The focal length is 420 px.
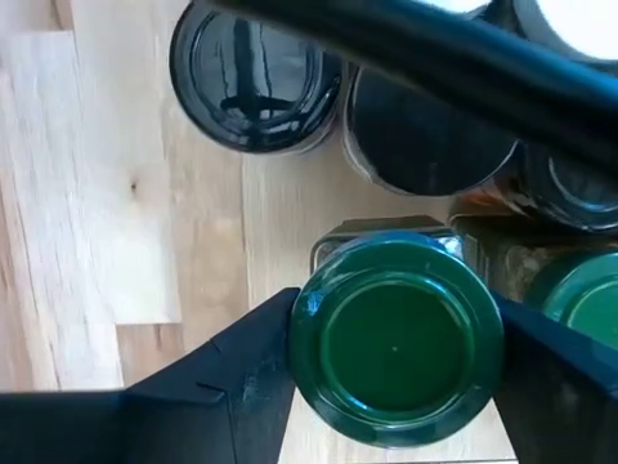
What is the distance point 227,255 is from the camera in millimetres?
271

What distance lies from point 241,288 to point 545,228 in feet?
0.621

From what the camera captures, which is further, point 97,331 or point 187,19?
point 97,331

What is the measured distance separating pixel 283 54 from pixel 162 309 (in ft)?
0.712

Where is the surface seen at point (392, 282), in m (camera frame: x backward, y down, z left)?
(-0.084, 0.010, -0.017)

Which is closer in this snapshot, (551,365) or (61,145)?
(551,365)

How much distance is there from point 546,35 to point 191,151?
20.8cm

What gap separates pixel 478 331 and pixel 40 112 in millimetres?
282

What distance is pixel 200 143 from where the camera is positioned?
26.1 cm

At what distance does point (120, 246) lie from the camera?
0.274m

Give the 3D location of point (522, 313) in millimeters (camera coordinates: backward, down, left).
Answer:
(-83, 17, -45)

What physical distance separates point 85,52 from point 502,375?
0.279m

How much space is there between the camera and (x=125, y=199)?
269mm

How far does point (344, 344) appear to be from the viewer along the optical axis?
0.086 meters

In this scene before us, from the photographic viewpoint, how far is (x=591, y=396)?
0.057m

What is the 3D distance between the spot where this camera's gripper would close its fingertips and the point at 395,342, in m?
0.024

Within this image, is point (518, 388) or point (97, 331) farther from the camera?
point (97, 331)

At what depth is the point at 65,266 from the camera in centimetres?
27.8

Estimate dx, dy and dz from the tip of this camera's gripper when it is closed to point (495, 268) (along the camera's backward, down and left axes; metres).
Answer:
(-0.041, -0.005, -0.048)

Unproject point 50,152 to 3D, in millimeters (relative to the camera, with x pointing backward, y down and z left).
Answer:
(-267, -48, 156)

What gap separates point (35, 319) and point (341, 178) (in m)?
0.219

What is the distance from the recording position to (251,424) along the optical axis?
0.069 m

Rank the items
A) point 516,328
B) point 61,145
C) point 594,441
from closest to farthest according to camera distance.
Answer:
point 594,441, point 516,328, point 61,145

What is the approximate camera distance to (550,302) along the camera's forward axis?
0.111 meters

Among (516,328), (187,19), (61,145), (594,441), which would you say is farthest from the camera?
(61,145)

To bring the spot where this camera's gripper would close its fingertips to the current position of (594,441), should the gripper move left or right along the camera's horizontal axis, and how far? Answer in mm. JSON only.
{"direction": "right", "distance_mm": 21}

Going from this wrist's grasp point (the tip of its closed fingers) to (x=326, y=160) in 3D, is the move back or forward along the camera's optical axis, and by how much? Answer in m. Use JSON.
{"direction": "forward", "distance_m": 0.150}
